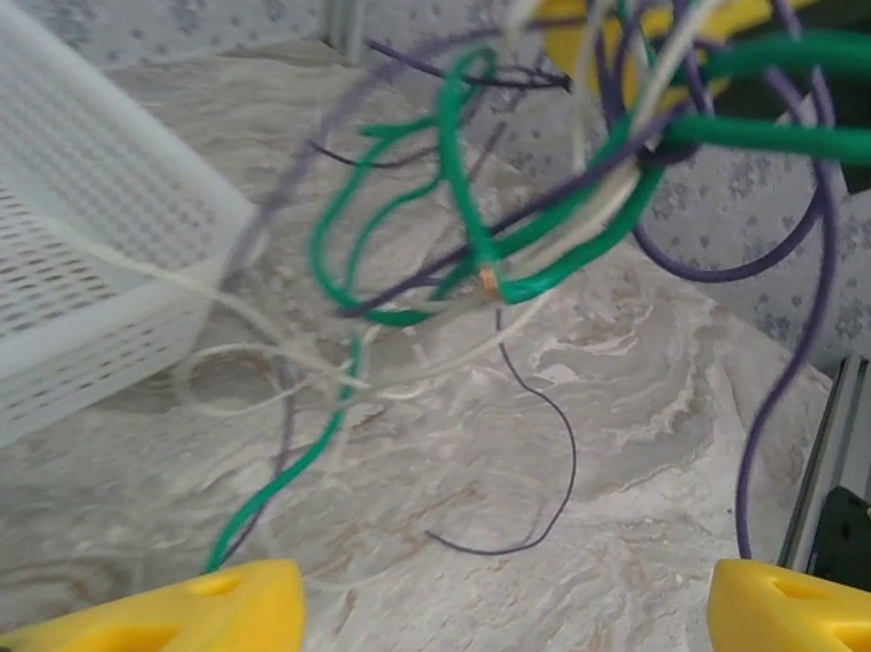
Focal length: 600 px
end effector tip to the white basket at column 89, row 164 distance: 42 centimetres
